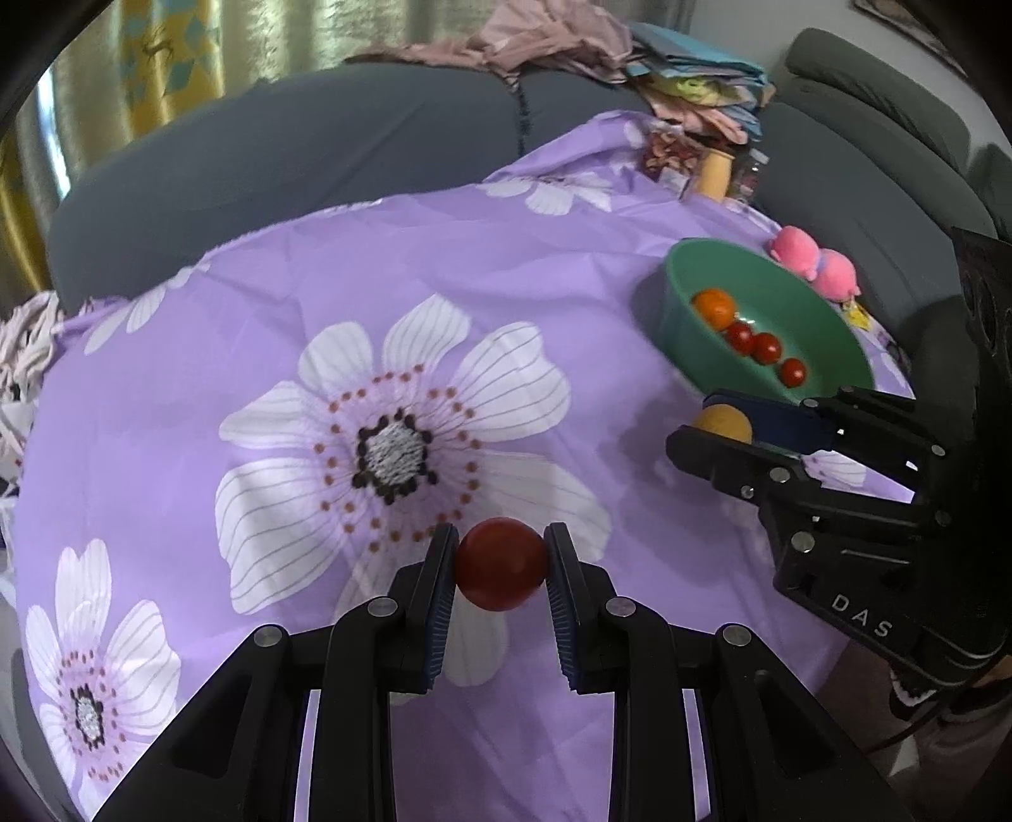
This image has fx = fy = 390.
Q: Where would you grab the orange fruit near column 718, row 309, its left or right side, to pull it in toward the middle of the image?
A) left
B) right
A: A
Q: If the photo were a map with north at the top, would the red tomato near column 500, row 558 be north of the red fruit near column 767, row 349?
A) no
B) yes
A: A
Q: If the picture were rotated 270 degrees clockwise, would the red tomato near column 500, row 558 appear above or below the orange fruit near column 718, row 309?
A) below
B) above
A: A
